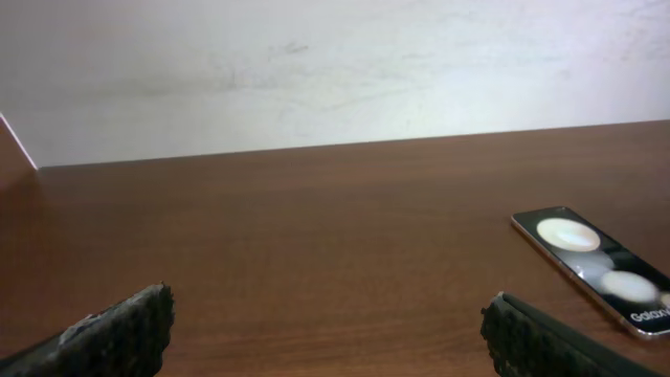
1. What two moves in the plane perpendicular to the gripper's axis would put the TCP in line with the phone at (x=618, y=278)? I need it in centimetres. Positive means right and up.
25.0, -12.9
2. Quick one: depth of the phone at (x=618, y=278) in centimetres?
29.7
